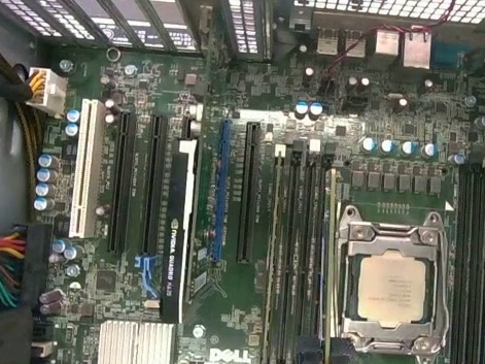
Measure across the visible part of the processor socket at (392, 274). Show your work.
Real span ≈ 8.3 cm
Edges: (391, 353), (394, 224)
Span in pixels = √((394 - 391)² + (353 - 224)²) = 129 px
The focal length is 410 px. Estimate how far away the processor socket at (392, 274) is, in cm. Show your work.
Distance from the camera = focal length × real span / span in pixels = 410 × 8.3 / 129 = 26.4 cm
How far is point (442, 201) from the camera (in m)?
0.273
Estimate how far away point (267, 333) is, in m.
0.260
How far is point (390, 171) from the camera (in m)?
0.271
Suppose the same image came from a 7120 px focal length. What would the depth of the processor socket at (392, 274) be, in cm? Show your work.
Distance from the camera = focal length × real span / span in pixels = 7120 × 8.3 / 129 = 458.1 cm
